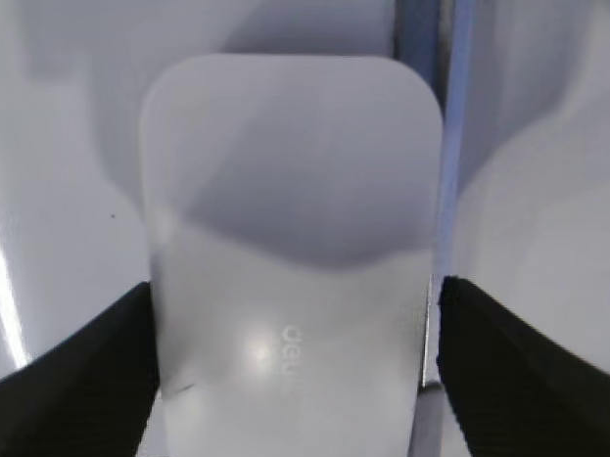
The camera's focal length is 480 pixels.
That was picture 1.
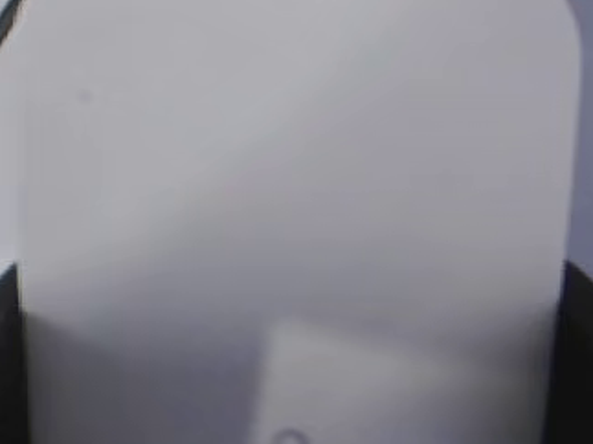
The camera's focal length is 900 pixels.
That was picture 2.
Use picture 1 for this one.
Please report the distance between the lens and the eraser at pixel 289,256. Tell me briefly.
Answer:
The distance from the camera to the eraser at pixel 289,256 is 100 mm.
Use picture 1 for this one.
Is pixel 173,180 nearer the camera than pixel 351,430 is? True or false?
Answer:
True
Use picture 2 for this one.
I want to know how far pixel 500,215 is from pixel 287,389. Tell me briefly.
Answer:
The distance from pixel 500,215 to pixel 287,389 is 31 mm.
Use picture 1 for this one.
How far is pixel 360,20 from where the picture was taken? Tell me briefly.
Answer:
The z-distance from the camera to pixel 360,20 is 110 mm.
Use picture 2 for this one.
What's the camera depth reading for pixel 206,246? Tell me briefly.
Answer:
The range from the camera to pixel 206,246 is 98 mm.
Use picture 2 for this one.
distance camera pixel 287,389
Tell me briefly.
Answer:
Looking through the camera, pixel 287,389 is about 104 mm away.
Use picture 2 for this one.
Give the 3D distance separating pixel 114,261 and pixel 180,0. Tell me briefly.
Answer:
The 3D distance between pixel 114,261 and pixel 180,0 comes to 29 mm.
